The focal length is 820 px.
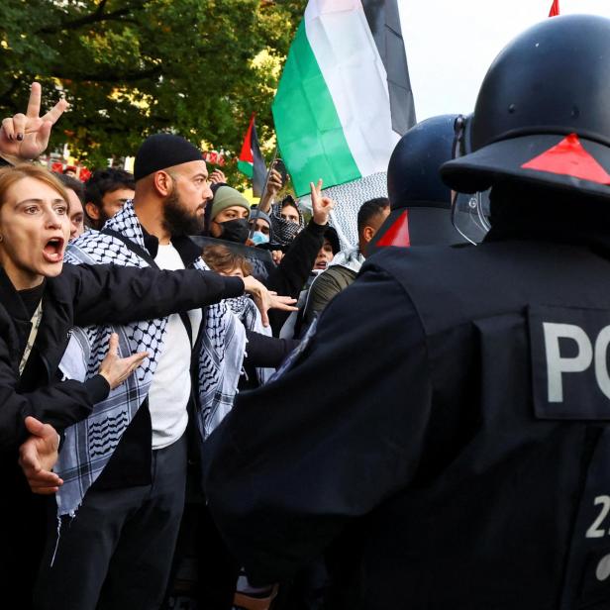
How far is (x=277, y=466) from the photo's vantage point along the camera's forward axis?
51.7 inches

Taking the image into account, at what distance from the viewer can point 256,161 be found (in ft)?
31.9

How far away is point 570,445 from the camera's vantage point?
1291 mm

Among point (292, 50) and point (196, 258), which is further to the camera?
point (292, 50)

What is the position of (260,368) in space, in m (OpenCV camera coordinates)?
(-0.22, 0.32, 4.02)

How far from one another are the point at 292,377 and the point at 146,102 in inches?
506

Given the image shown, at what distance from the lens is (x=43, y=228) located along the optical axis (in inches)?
105

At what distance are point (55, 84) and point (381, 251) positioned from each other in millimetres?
12769

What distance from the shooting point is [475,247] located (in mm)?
1402

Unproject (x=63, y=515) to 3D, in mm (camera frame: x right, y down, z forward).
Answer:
(-832, 726, 2814)

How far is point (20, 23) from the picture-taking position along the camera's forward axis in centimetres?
1057

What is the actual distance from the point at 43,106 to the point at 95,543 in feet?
36.9

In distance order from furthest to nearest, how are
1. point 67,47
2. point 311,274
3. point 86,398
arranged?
1. point 67,47
2. point 311,274
3. point 86,398

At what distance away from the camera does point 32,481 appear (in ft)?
8.18

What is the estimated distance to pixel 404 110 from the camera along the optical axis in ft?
16.5

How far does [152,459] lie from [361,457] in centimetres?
198

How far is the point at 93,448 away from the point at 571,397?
6.65ft

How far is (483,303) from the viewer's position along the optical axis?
1283 mm

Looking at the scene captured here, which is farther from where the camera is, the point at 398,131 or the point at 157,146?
the point at 398,131

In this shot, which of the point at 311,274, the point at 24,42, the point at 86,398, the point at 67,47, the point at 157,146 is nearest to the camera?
the point at 86,398

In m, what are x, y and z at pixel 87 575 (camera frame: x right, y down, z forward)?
(-0.76, 0.95, 2.86)

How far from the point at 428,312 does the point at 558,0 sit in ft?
13.1

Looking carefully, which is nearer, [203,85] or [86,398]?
[86,398]
